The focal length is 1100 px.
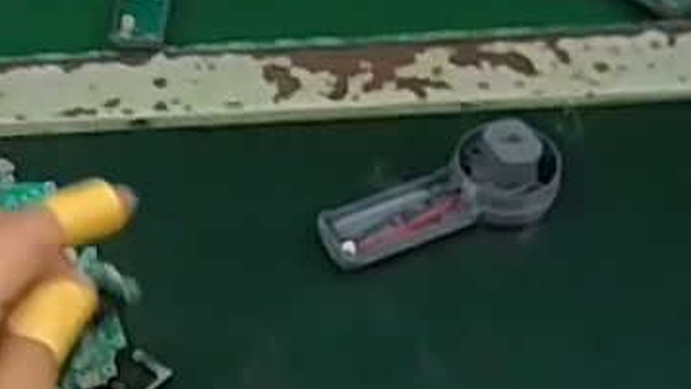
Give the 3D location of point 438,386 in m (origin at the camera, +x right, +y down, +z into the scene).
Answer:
(0.032, 0.067, 0.389)

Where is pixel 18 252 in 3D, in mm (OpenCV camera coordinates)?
(-86, 15, 282)

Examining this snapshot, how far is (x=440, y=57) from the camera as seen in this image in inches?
19.26

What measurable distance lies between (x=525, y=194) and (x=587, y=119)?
63mm

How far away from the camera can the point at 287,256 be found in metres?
0.42

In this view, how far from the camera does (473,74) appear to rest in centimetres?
48.3

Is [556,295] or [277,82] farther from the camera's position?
[277,82]

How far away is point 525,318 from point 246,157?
12.4cm

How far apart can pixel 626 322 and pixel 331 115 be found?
141 millimetres

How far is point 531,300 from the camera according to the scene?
0.42 meters

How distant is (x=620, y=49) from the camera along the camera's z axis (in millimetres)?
495

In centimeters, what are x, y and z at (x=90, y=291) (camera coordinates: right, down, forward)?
(-7.2, 2.7, 30.4)

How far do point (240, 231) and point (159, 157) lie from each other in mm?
50

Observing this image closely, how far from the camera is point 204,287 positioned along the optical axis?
1.316 ft

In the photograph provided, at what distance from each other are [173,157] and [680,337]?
7.88 inches

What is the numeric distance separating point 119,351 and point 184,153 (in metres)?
0.10

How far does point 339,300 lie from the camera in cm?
40.9

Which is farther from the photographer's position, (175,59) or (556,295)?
(175,59)

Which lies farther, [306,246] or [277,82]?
[277,82]

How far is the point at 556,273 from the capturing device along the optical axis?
0.43 meters

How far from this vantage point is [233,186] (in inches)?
17.03
